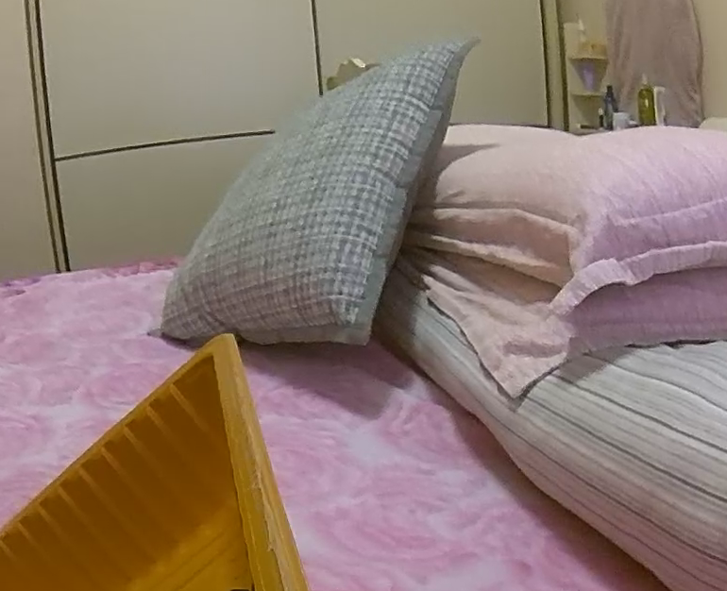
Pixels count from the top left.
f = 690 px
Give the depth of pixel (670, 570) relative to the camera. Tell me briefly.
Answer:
The camera is 31.2cm from pixel (670, 570).
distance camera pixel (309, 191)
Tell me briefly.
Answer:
About 70.5cm.
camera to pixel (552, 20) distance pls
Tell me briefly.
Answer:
Roughly 241.7cm from the viewpoint.
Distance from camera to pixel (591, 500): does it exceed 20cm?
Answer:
yep
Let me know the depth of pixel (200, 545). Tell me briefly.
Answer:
I'd say 30.5cm.
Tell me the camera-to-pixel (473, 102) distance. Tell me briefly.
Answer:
Looks like 242.4cm.
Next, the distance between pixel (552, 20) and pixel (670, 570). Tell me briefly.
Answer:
It comes to 246.8cm.
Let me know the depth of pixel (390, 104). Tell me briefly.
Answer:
It's roughly 75.8cm from the lens.
